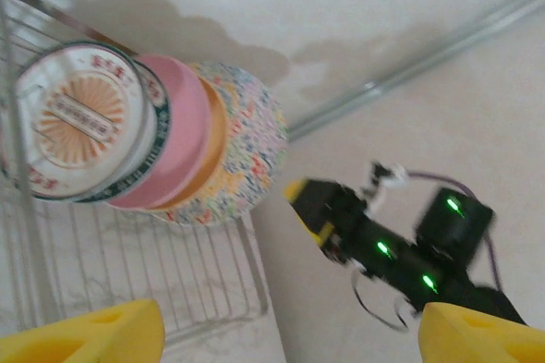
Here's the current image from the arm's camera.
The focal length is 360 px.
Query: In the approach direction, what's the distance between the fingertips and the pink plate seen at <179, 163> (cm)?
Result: 33 centimeters
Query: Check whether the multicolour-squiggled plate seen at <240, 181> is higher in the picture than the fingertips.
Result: yes
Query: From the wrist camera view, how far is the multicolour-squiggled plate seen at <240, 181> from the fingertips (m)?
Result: 0.43 meters
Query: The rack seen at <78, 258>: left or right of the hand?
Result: left
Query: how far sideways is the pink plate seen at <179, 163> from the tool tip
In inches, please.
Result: left: 5 inches
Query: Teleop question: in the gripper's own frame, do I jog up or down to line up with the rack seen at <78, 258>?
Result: down
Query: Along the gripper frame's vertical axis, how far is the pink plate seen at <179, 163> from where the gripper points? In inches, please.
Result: down: 4 inches
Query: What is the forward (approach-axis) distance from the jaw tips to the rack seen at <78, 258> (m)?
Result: 0.28 meters
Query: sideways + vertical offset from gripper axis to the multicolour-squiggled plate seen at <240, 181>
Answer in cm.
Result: left: 8 centimeters and down: 15 centimeters
